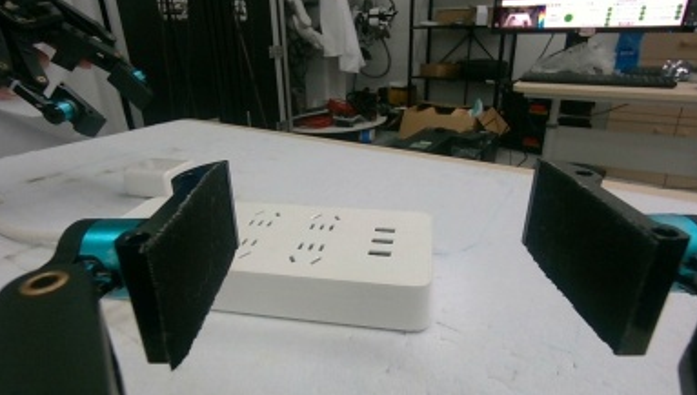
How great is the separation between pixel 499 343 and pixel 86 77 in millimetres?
1822

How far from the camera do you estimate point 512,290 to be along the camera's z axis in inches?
9.31

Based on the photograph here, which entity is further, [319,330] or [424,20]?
[424,20]

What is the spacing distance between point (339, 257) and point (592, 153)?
1745 millimetres

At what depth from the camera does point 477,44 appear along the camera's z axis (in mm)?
3066

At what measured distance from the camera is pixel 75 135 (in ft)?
5.51

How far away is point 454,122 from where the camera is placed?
2.50 meters

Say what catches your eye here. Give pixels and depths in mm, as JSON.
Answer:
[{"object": "monitor", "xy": [592, 8], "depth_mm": 1376}]

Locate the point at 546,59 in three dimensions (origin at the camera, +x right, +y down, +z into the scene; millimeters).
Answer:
(740, -516, 1475)

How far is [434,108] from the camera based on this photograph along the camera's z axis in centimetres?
283.4

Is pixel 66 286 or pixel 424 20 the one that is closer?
pixel 66 286

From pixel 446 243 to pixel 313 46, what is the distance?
2944 millimetres

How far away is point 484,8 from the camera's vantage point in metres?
2.72

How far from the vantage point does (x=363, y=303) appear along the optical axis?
20.3 centimetres

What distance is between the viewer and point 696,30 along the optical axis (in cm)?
126.3

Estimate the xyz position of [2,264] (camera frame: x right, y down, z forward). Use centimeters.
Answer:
(-24.4, 4.8, 27.7)

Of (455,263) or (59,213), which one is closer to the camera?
(455,263)

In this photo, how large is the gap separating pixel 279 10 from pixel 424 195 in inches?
97.55
